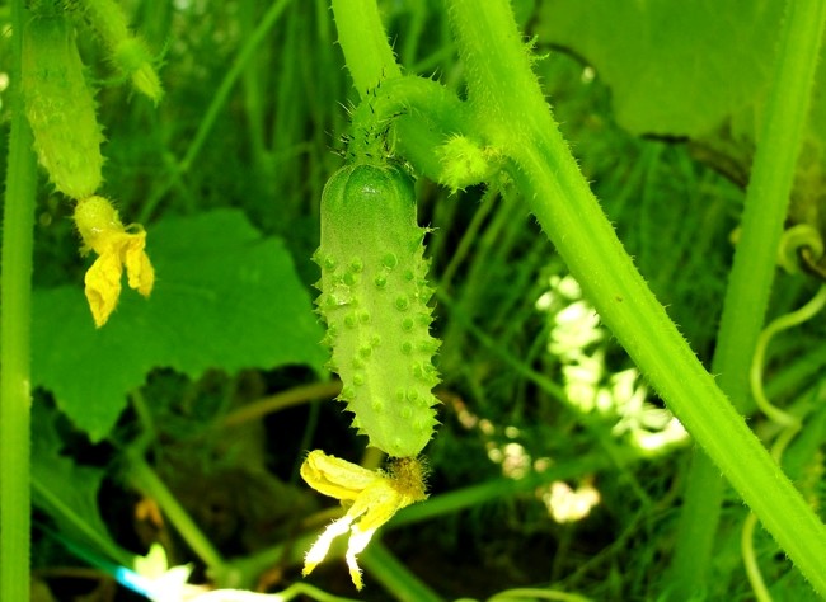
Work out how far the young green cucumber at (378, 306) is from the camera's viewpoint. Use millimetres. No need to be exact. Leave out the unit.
263
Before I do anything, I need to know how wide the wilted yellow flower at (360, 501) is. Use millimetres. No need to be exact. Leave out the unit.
16
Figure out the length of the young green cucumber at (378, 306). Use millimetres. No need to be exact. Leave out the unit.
47
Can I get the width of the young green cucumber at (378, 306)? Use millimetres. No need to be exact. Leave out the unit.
18
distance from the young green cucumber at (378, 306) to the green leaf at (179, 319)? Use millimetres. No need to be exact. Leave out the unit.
168
